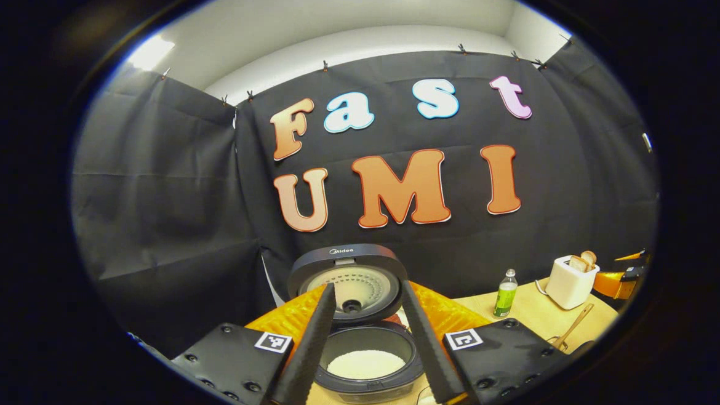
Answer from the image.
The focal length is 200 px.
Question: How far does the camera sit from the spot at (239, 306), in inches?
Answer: 29.7 in

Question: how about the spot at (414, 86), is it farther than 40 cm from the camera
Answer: yes

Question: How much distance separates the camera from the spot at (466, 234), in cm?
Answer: 66.6 cm

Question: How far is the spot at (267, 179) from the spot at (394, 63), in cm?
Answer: 97.6 cm

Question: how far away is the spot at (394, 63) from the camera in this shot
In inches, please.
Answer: 29.0 in

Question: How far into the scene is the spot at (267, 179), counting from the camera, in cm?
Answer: 100.7 cm

